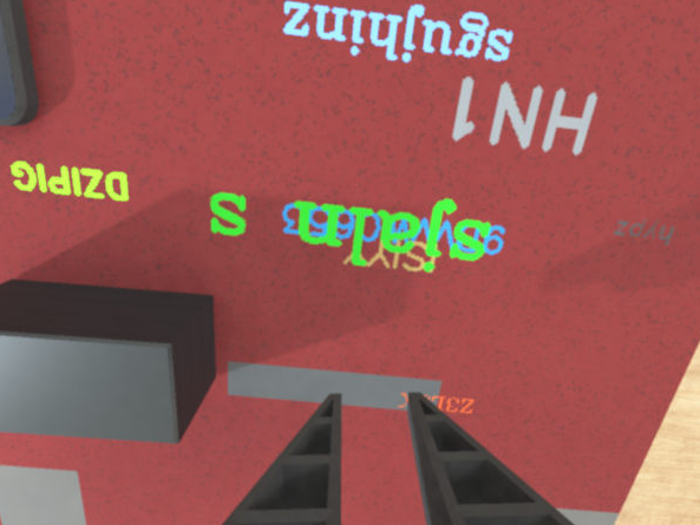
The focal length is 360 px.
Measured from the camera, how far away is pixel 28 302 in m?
0.134

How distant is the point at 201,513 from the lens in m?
0.198

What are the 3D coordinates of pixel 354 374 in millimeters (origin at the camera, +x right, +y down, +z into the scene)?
(2, 51, 166)

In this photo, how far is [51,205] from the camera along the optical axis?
5.54 inches

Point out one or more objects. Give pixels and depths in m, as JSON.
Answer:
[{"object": "block", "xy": [73, 361], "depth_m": 0.120}]

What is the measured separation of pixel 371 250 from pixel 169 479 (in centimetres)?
15.9

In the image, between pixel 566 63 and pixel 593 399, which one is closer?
pixel 566 63

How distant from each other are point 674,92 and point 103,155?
0.683ft

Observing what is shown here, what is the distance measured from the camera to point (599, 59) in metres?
0.120

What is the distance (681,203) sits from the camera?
137mm

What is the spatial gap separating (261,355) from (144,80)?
0.382 feet

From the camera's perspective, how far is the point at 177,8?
11.7cm

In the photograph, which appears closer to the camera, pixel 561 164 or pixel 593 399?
pixel 561 164

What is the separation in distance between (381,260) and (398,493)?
130 mm

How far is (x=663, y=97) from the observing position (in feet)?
0.407

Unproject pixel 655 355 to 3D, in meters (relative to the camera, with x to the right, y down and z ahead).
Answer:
(0.138, 0.042, 0.161)

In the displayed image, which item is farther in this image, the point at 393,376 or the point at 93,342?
the point at 393,376

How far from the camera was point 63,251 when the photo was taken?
0.483 ft
